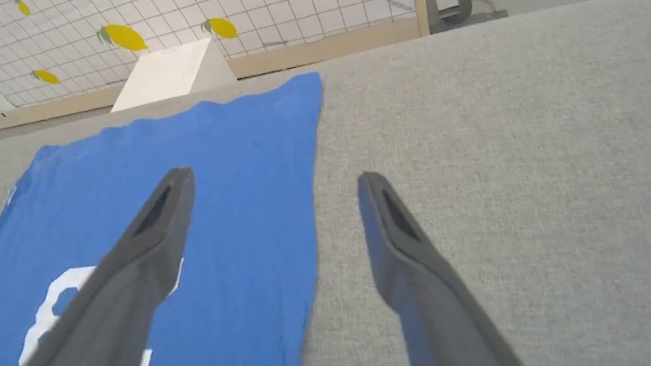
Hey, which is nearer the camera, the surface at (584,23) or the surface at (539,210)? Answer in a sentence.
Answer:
The surface at (539,210) is nearer the lens.
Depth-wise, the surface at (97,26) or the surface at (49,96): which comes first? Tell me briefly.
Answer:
The surface at (97,26), it seems.
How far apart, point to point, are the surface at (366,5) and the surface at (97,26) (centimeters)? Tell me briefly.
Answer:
Somewhere around 64.4 cm.
